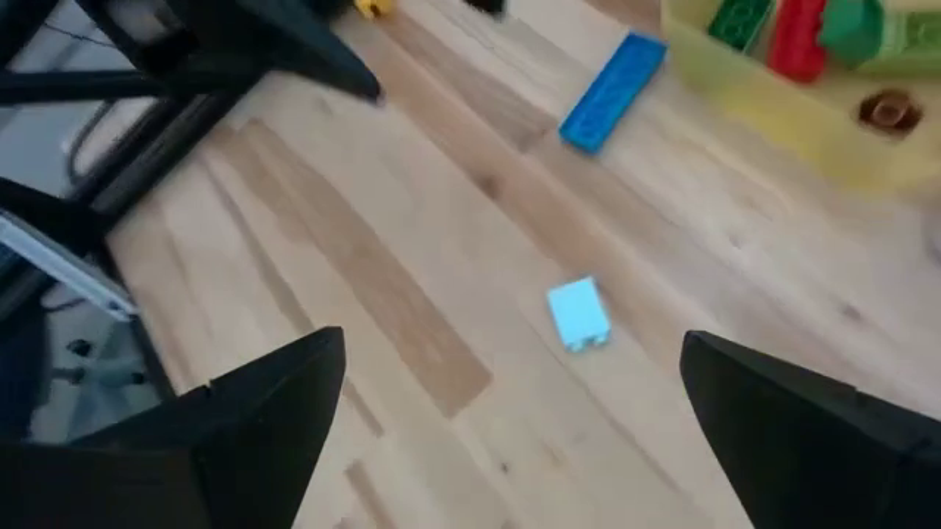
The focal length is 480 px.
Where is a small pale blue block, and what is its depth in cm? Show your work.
Pixel: (580, 316)
Endpoints: (569, 284), (589, 344)
Size in pixels = √((589 - 569)² + (344 - 284)²) = 63 px
True size ≈ 4.2 cm
Depth = focal length · true size / size in pixels = 480 · 4.2 / 63 = 32.0 cm
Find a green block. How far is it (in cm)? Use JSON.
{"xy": [850, 28], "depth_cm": 28.5}
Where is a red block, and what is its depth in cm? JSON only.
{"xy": [799, 56], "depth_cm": 31.0}
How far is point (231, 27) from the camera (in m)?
0.19
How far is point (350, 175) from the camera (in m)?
0.43
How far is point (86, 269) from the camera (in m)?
0.46
